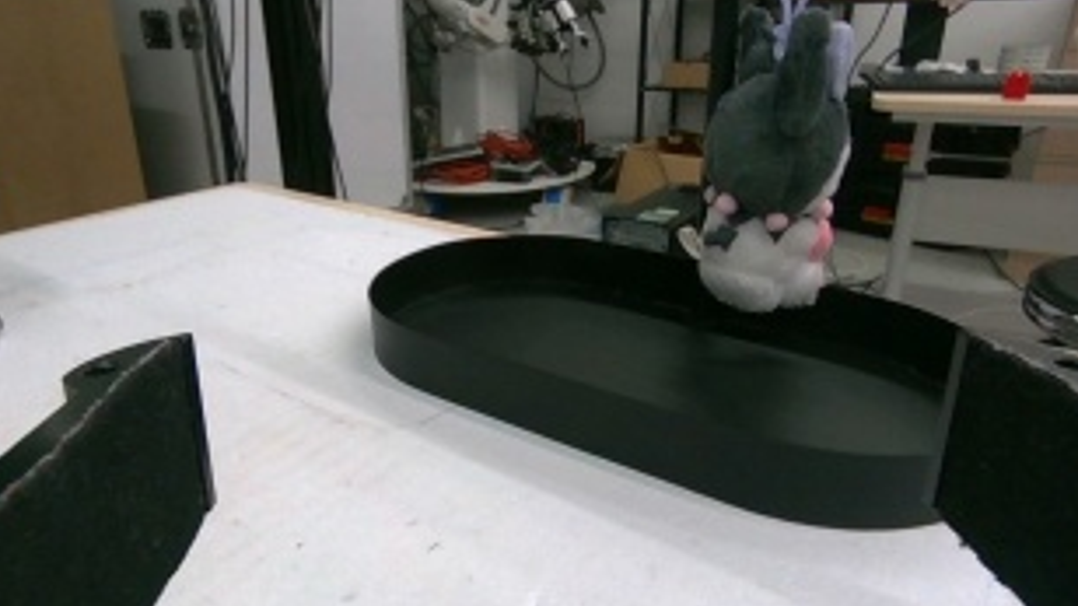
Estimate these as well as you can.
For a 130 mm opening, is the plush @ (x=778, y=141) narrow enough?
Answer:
yes
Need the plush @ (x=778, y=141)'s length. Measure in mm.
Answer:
around 127 mm
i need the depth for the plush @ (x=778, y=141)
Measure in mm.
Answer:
That's 309 mm.
